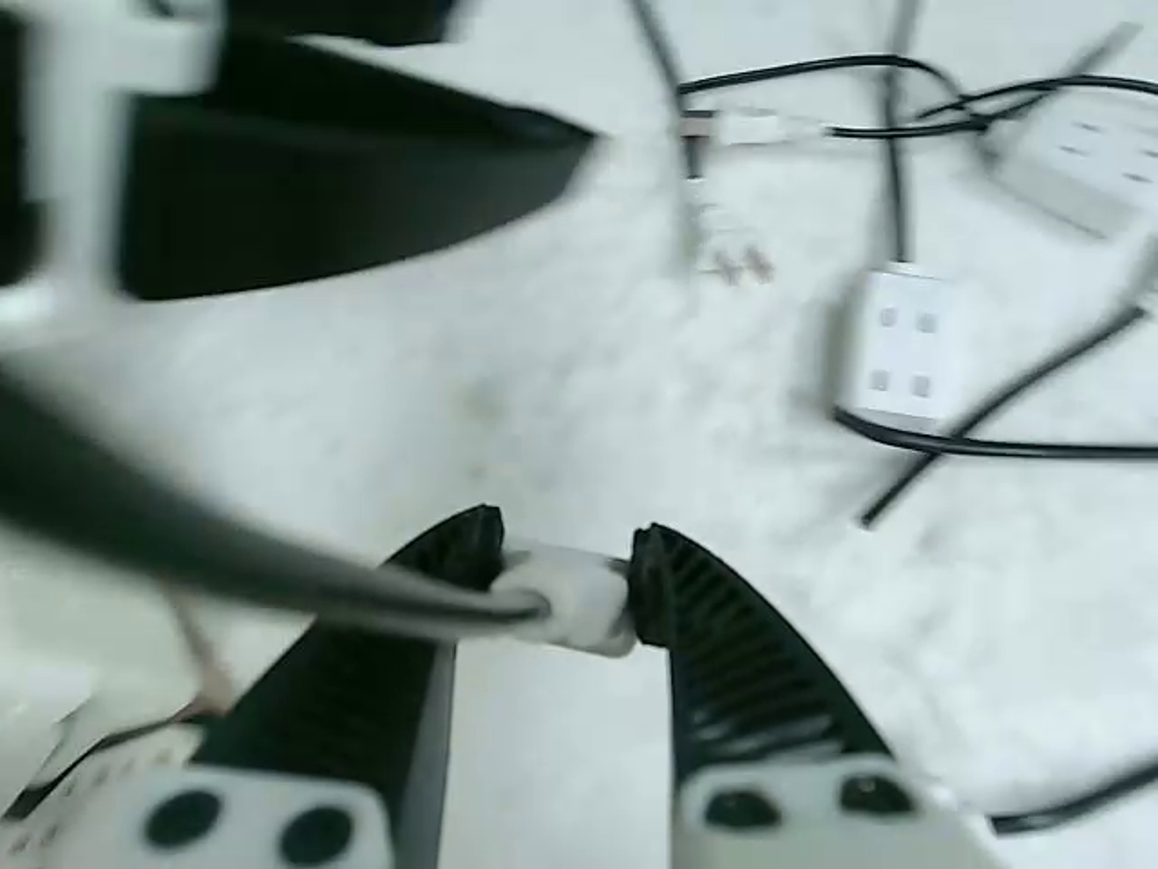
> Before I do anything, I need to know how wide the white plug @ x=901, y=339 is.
3.4cm.
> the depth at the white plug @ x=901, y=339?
25.3cm.
